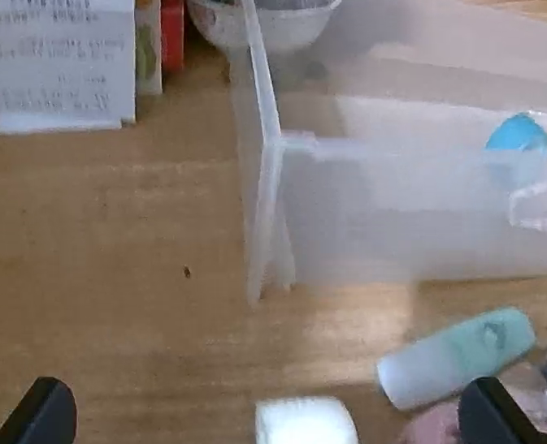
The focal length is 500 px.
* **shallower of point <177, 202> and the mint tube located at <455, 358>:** The mint tube located at <455, 358>
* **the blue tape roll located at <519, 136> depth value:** 24.6 centimetres
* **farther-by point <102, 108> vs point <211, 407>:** 9.5 centimetres
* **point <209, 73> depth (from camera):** 31.8 centimetres
